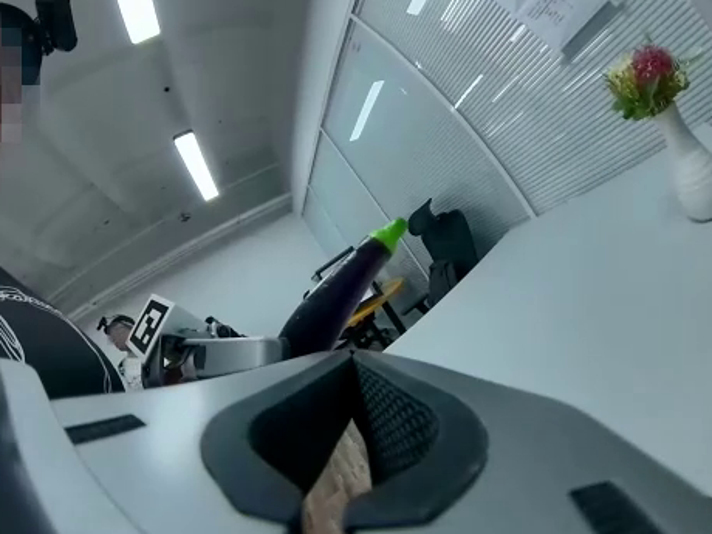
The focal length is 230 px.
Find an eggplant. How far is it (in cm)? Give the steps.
Pixel: (338, 291)
Opposite edges: (327, 277), (360, 299)
Size in the image = sqrt((360 - 327)^2 + (299 - 277)^2) = 40 px
Real size ≈ 3.0 cm
Distance from the camera = focal length * real size / size in the image = 230 * 3.0 / 40 = 17.2 cm
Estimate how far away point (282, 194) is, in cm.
456.8
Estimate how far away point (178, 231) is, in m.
3.896
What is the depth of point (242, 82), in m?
2.610
